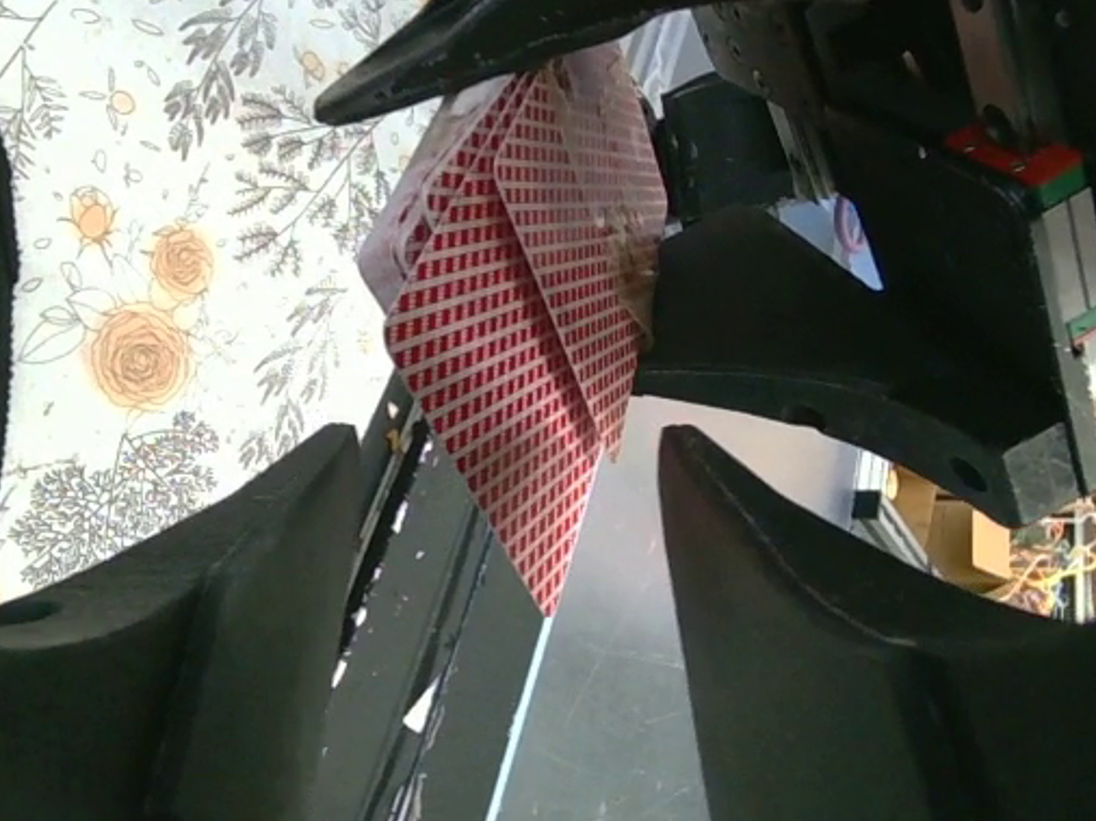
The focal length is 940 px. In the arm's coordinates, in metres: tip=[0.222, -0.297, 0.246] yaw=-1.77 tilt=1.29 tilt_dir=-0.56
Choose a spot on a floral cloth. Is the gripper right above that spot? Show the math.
Floral cloth: at (167, 11)
Spot straight below the gripper: (512, 432)
Gap right in the image ≈ 0.050 m, after correcting for the viewing angle (in raw pixels, the point is left of the landing spot)
Gap up in the image ≈ 0.192 m
Image right, in the arm's axes = (cos(yaw), sin(yaw)) = (cos(-1.77), sin(-1.77)) = (-0.198, -0.980)
Image up, in the arm's axes = (-sin(yaw), cos(yaw)) = (0.980, -0.198)
Move = gap right × image right + gap up × image up = 0.050 × (-0.198, -0.980) + 0.192 × (0.980, -0.198) = (0.178, -0.087) m
Target = tip + move = (0.222, -0.297) + (0.178, -0.087) = (0.400, -0.384) m
Distance to move = √(0.178² + (-0.087)²) = 0.198 m
Lined up (within 0.02 m)? 0.198 ≥ 0.02, so no
